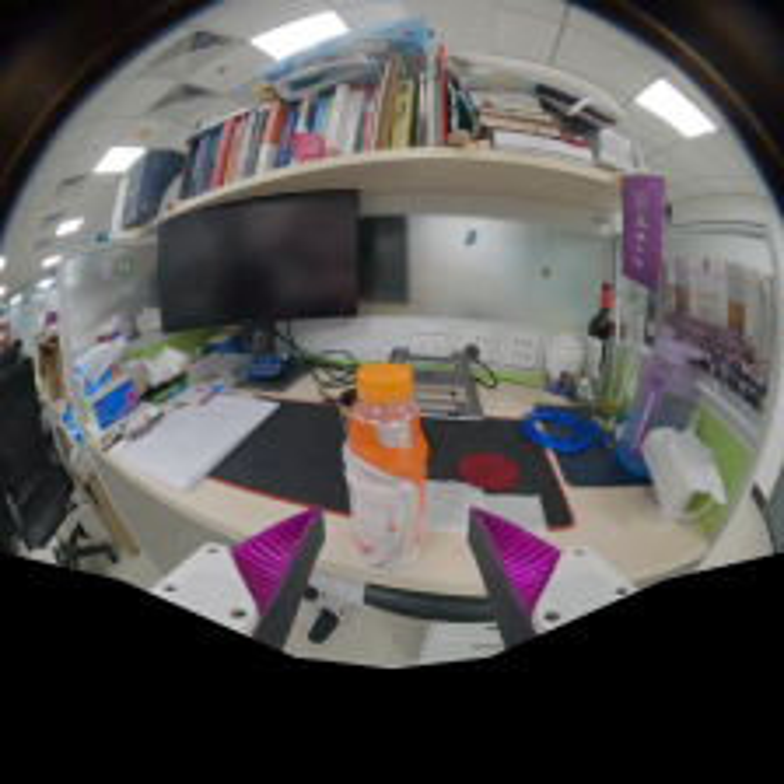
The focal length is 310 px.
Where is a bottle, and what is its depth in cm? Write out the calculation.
Pixel: (386, 453)
Opposite edges: (348, 465), (425, 465)
Size in pixels = 425 - 348 = 77 px
Real size ≈ 5.5 cm
Depth = focal length * real size / size in pixels = 310 * 5.5 / 77 = 22.1 cm
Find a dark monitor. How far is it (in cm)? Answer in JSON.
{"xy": [278, 257], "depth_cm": 64.2}
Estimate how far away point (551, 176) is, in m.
0.394
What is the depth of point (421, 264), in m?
0.713
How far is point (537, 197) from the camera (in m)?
0.554
